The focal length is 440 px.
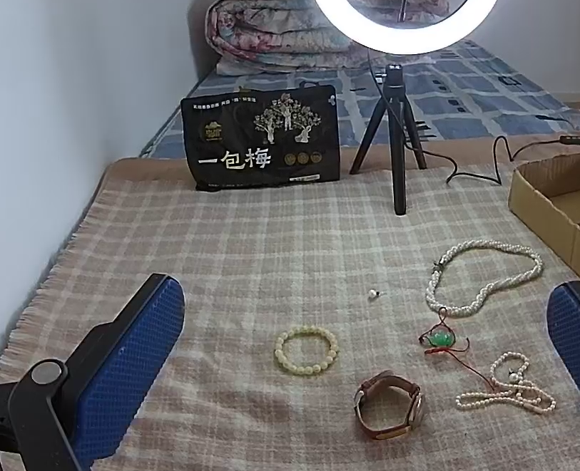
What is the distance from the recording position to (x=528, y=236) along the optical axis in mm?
502

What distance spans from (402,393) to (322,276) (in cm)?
17.8

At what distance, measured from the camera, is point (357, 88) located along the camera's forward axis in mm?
1088

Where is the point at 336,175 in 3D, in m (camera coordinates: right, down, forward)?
(0.071, -0.092, 0.666)

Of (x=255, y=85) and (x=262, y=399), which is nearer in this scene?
(x=262, y=399)

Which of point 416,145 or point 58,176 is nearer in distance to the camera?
point 58,176

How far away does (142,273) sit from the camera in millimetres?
521

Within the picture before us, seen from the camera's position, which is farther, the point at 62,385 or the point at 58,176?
the point at 58,176

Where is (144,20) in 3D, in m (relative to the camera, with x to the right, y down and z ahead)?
(-0.333, -0.446, 0.836)

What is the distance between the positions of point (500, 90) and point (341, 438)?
1.03 m

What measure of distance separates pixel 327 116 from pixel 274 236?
19.9cm

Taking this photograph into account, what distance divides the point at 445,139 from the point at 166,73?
68.0 cm

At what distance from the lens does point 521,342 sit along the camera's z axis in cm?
37.5

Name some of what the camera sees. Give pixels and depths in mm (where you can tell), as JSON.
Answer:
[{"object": "plaid blanket", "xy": [232, 247], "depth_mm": 555}, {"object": "brown-strap watch", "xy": [388, 405], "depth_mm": 351}, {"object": "tripod", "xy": [404, 6]}, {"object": "cream bead bracelet", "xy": [307, 350]}, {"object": "thin pearl strand", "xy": [506, 392]}, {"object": "thick pearl necklace", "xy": [484, 276]}]

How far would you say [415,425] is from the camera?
12.83 inches

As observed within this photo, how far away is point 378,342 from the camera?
1.345 feet

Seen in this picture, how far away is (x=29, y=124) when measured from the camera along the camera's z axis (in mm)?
493

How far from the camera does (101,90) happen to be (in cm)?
69.0
